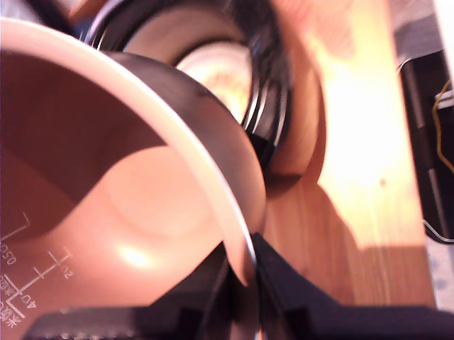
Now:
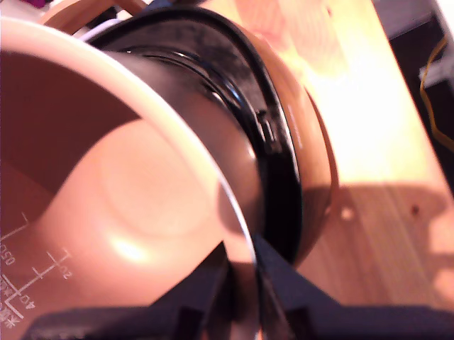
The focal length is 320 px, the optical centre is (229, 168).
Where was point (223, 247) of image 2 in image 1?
on the gripper
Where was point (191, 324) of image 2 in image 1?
on the gripper
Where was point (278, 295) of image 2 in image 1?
on the gripper
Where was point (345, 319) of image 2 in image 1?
on the gripper
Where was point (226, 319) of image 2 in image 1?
on the gripper
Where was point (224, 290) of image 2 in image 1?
on the gripper
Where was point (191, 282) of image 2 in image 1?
on the gripper
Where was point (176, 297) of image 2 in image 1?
on the gripper
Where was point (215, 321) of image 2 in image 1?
on the gripper
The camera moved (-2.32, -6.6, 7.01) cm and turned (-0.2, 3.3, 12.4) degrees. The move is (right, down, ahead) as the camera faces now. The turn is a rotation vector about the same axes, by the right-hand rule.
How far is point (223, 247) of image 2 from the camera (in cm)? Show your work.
Same point in image 1: it moves with the camera, so can't triangulate
Estimated depth ~ 11.5 cm
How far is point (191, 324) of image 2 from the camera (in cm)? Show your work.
Same point in image 1: it moves with the camera, so can't triangulate
Estimated depth ~ 6.6 cm
